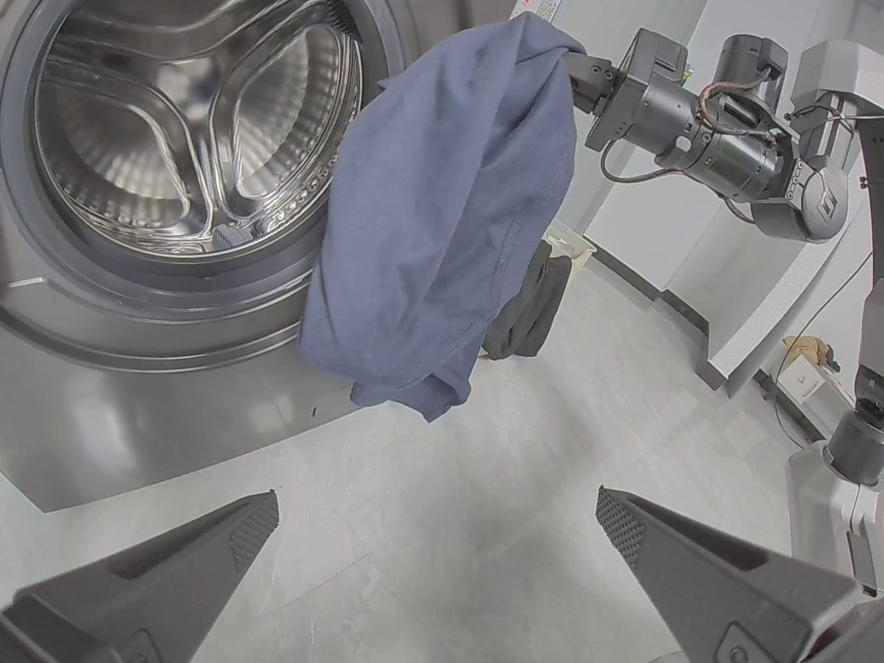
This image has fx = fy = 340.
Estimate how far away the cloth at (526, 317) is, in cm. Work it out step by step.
Actual span ≈ 28.3 cm
Opposite edges: (502, 358), (563, 256)
Span in pixels = √((563 − 502)² + (358 − 256)²) = 119 px
Distance = focal length × actual span ÷ span in pixels = 340 × 28.3 ÷ 119 = 80.9 cm
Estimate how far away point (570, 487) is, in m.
0.662
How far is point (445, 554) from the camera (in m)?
0.470
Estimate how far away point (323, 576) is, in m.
0.384
